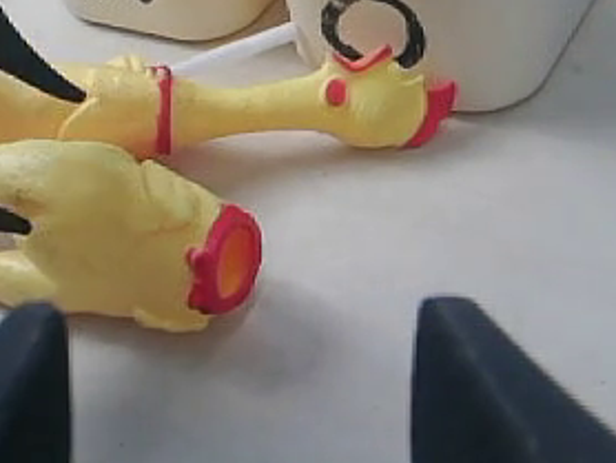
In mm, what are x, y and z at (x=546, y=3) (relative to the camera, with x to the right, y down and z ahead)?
(128, -123, 586)

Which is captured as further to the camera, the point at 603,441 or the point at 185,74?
the point at 185,74

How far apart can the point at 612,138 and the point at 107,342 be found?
0.293 m

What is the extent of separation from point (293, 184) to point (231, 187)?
3.5 centimetres

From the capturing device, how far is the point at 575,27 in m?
0.664

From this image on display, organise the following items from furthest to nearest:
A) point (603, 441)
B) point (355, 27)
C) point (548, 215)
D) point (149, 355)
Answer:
point (355, 27)
point (548, 215)
point (149, 355)
point (603, 441)

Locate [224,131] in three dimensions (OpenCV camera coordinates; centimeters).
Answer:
(-4.5, -5.4, 59.6)

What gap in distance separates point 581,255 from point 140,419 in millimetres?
226

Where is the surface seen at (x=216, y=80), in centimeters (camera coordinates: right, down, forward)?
(-5.8, -9.4, 67.9)

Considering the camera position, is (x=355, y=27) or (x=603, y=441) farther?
(x=355, y=27)

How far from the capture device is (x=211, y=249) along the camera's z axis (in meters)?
0.481

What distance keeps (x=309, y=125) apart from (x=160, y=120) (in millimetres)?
83

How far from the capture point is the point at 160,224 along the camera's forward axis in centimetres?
48.5

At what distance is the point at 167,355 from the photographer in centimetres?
52.9

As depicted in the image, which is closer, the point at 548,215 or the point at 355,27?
the point at 548,215

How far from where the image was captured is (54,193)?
0.499 meters

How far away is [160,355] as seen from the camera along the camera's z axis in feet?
1.736

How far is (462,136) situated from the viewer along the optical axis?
2.032 feet

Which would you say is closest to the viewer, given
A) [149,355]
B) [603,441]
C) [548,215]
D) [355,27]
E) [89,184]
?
[603,441]

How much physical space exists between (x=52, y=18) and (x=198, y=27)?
0.122m

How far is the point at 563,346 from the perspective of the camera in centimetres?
51.3

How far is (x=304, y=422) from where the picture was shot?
0.497m

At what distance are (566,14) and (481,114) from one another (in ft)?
0.249
